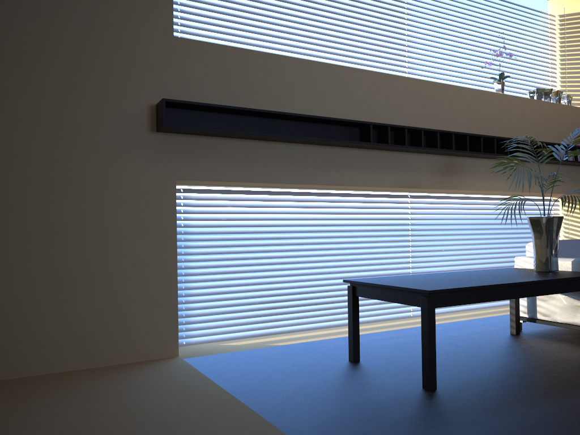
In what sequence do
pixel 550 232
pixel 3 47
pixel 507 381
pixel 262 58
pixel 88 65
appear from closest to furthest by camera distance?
1. pixel 507 381
2. pixel 3 47
3. pixel 88 65
4. pixel 550 232
5. pixel 262 58

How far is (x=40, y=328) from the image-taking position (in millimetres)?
3504

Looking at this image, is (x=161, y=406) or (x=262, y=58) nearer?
(x=161, y=406)

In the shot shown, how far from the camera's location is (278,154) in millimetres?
4417

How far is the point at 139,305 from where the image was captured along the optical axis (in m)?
3.83

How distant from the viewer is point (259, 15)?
4.73 metres

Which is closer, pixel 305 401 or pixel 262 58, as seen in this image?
pixel 305 401

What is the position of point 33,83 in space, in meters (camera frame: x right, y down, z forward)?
(-1.79, -1.03, 3.50)

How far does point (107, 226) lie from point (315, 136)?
6.48ft

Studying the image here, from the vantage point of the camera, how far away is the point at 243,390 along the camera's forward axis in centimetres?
307

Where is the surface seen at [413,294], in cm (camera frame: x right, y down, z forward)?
(77, 40, 314)

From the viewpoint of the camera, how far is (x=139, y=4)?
3.85 metres

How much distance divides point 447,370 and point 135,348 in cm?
228

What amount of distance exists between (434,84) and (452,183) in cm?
107

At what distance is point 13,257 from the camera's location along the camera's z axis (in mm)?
3429

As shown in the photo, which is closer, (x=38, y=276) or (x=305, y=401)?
(x=305, y=401)

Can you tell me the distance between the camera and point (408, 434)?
93.2 inches

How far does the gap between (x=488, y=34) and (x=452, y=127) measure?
1686 millimetres

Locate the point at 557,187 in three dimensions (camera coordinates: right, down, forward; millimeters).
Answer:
(3345, -545, 6290)

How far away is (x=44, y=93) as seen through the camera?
11.6ft

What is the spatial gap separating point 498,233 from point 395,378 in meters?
3.69

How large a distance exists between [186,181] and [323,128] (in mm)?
1365

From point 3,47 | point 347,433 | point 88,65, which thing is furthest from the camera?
point 88,65
